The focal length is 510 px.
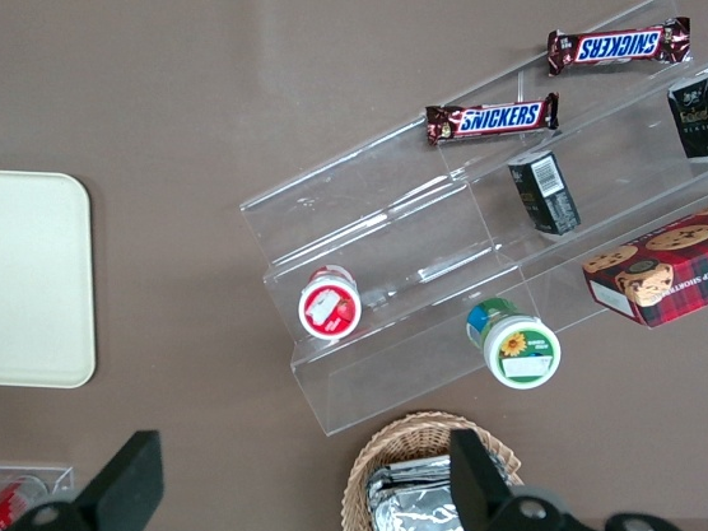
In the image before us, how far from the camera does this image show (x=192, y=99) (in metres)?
0.55

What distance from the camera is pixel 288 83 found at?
0.55m

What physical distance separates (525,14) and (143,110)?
423 millimetres

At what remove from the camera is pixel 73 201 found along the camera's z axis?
569mm

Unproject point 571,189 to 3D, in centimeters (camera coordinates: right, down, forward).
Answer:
(24.0, -8.5, 56.7)

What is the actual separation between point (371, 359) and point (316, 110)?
286 millimetres

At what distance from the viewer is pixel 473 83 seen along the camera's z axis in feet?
1.80

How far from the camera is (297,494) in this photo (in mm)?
636

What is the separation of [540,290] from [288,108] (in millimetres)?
327

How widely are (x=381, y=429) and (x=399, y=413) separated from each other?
1.16 inches

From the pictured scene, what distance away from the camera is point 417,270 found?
58.7cm

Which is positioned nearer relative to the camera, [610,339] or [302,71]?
[302,71]

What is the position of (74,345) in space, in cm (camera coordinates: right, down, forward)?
(-33.3, 9.6, 59.9)

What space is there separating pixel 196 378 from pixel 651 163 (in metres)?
0.57

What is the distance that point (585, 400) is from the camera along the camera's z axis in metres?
0.61

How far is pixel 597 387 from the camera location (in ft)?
2.01

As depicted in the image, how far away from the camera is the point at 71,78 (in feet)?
1.80

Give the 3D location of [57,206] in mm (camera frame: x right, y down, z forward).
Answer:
(-337, -67, 571)

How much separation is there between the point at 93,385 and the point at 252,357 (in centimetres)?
19.8

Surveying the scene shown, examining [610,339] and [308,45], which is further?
[610,339]
